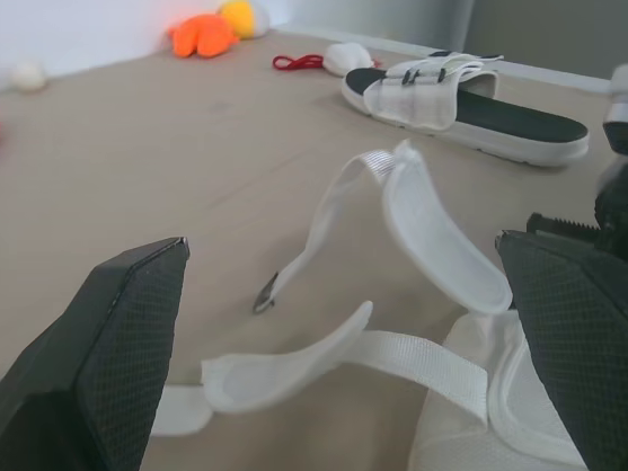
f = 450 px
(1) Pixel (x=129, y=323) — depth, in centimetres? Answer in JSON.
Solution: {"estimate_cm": 6.9}
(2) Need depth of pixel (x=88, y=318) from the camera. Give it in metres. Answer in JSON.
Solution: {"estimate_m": 0.064}
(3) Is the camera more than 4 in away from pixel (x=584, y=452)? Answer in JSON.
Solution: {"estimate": false}
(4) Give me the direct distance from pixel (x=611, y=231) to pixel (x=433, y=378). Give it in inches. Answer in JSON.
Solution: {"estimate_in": 5.0}
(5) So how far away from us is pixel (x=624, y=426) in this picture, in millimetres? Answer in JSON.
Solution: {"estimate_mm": 63}
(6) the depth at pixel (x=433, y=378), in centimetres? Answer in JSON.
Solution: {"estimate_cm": 14.2}
